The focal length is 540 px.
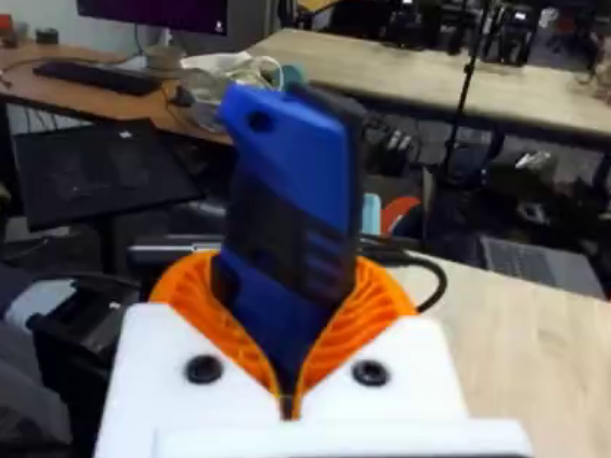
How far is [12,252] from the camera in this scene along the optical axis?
1983mm

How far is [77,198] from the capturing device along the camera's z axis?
84.5 centimetres

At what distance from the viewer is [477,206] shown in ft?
8.32

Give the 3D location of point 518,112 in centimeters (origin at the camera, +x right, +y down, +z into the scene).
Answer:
(71.1, -39.0, 183.9)

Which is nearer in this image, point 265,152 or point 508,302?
point 265,152

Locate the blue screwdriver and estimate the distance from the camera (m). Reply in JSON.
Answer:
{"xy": [290, 183], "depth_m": 0.158}

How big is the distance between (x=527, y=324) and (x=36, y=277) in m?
0.63

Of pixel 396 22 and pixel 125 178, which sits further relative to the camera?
pixel 396 22

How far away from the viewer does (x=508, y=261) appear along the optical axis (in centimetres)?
114.6

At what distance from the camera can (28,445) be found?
4.650 feet

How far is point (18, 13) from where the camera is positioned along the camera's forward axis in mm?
2115

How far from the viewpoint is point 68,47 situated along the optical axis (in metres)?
1.97

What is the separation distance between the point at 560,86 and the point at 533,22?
0.45 m

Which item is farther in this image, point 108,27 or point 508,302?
point 108,27

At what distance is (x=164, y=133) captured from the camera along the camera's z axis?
136.9 cm

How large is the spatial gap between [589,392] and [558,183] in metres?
1.98

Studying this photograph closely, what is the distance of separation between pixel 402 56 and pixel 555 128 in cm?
81.4

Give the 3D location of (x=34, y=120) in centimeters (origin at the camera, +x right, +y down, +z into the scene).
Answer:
(-119.5, -48.1, 230.0)
